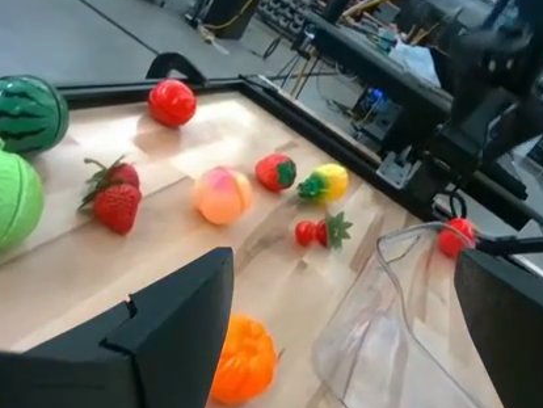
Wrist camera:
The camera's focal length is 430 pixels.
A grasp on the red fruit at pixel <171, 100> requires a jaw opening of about 52 millimeters.
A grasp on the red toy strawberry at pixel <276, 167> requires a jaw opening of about 48 millimeters.
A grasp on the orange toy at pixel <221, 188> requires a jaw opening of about 51 millimeters.
